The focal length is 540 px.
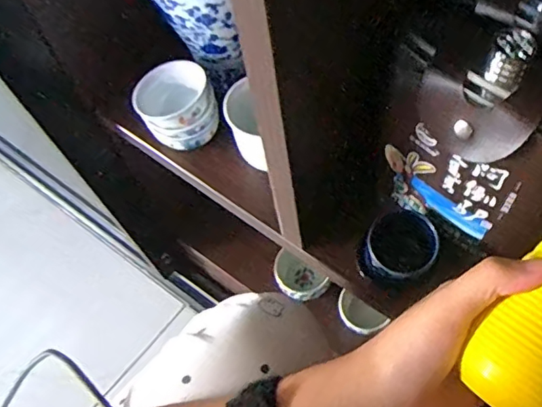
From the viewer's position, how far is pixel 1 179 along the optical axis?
3.743 feet

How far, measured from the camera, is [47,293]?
3.832 ft

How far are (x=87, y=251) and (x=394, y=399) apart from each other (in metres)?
1.030

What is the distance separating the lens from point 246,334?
0.355 meters

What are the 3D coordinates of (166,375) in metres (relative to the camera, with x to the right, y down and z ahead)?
(-0.065, 0.112, 0.364)

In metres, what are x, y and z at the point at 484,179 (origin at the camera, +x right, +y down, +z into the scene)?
(0.143, -0.016, 0.338)

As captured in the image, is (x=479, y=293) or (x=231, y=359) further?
(x=231, y=359)

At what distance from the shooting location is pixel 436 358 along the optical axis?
0.246 meters

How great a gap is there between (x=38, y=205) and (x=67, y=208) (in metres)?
0.056

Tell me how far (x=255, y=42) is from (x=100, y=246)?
100.4cm

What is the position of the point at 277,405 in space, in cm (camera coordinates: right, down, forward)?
(0.5, 10.3, 27.4)

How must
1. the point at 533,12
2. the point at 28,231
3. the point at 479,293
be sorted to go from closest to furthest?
the point at 479,293 < the point at 533,12 < the point at 28,231

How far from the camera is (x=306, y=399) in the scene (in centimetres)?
26.5

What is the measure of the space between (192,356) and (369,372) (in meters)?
0.141

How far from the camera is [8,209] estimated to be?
114.4 centimetres

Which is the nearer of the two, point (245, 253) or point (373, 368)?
point (373, 368)

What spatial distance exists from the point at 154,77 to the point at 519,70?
0.326 metres

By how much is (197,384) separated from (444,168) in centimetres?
21.6

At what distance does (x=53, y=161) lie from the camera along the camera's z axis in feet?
4.542

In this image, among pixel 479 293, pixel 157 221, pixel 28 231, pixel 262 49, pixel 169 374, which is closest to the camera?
pixel 479 293

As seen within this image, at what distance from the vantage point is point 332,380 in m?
0.265

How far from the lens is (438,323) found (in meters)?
0.245
